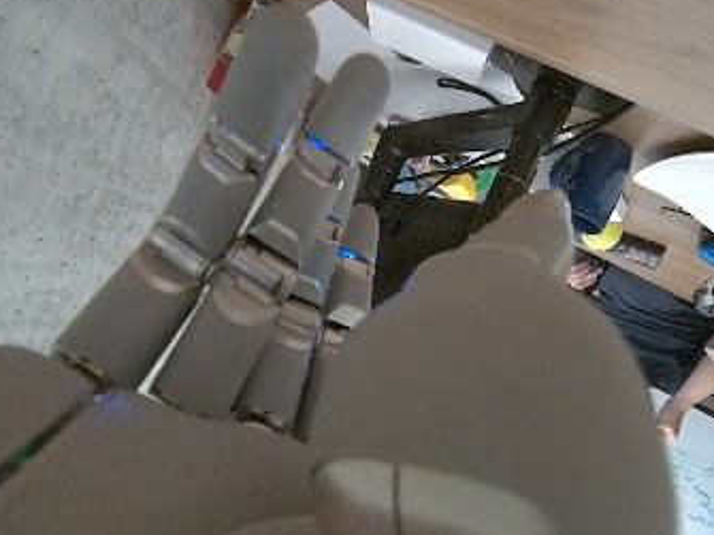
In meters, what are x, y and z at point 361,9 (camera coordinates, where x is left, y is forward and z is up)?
(-0.004, 0.635, 0.302)

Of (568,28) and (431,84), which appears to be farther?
(431,84)

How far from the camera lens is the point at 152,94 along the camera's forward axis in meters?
0.746

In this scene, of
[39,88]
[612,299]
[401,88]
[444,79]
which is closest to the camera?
[39,88]

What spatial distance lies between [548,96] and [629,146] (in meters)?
0.195

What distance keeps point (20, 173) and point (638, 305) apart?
150.5 cm

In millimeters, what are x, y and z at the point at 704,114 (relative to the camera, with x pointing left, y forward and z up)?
(-286, 413, 115)

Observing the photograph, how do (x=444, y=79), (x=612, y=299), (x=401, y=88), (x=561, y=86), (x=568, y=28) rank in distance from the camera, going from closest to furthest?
(x=568, y=28)
(x=561, y=86)
(x=444, y=79)
(x=401, y=88)
(x=612, y=299)

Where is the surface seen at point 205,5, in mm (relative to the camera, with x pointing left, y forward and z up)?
(245, 787, 385)

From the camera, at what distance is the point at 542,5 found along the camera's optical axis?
390mm

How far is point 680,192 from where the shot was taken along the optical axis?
0.629 meters

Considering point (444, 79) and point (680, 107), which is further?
point (444, 79)

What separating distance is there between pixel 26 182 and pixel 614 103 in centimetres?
68.7

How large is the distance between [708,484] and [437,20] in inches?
77.05

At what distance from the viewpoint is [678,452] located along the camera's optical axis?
1746mm

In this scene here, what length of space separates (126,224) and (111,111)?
7.55 inches

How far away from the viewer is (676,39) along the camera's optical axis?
0.357m

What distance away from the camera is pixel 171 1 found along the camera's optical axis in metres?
0.710

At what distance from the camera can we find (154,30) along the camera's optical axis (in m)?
0.698

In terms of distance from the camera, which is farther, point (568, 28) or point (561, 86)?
point (561, 86)

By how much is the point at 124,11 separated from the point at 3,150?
23.0 cm

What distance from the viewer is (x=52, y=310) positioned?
0.710 metres

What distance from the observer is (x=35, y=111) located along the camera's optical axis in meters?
0.560
